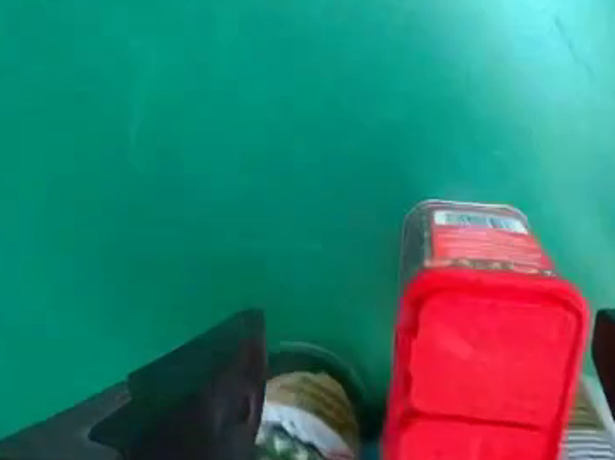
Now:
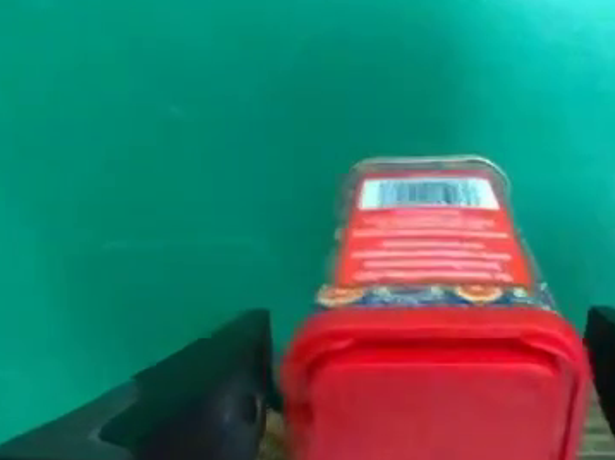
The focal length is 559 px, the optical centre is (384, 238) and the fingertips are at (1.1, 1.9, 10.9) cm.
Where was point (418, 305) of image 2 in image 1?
[489, 270]
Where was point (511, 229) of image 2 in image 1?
[537, 244]
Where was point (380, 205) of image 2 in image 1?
[448, 223]
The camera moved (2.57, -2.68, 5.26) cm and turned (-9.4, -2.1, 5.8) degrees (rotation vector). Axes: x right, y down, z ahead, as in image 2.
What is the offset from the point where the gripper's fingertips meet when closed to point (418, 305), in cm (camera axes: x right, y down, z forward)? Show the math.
In image 1: (489, 270)
Lens distortion: small
Without the rotation = (489, 270) rotated by (9.4, 2.1, -5.8) degrees = (509, 166)
Shift in y = 166 - 305 = -139 px
Pixels from centre = 166 - 238 = -72 px
Depth = (focal length · move down - pixels from centre · move ahead) / shift = (559 · (-2.68) - (-72) · 5.26) / (-139) = (-1498.12 - (-378.72)) / (-139) = -1119.4 / (-139) = 8.1 cm
Right of the camera = (x - centre x) · depth / focal length = (418 - 384) · 8.1 / 559 = 0.5 cm
Down from the camera = (y - centre y) · depth / focal length = (305 - 238) · 8.1 / 559 = 1.0 cm
Offset = (right, down, depth) - fingertips = (0.5, 1.0, 8.1) - (1.1, 1.9, 10.9) = (-0.6, -0.9, -2.8) cm
If I closed now, would that point be between the fingertips? no
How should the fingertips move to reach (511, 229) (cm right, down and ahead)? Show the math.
In image 1: (537, 244)
Lens distortion: small
Without the rotation = (537, 244) rotated by (9.4, 2.1, -5.8) degrees = (557, 134)
Shift in y = 134 - 229 = -95 px
Pixels from centre = 134 - 238 = -104 px
Depth = (focal length · move down - pixels from centre · move ahead) / shift = (559 · (-2.68) - (-104) · 5.26) / (-95) = (-1498.12 - (-547.04)) / (-95) = -951.08 / (-95) = 10.0 cm
Right of the camera = (x - centre x) · depth / focal length = (511 - 384) · 10.0 / 559 = 2.3 cm
Down from the camera = (y - centre y) · depth / focal length = (229 - 238) · 10.0 / 559 = -0.2 cm
Offset = (right, down, depth) - fingertips = (2.3, -0.2, 10.0) - (1.1, 1.9, 10.9) = (1.2, -2.1, -0.9) cm
If I closed now, would that point be between the fingertips? no
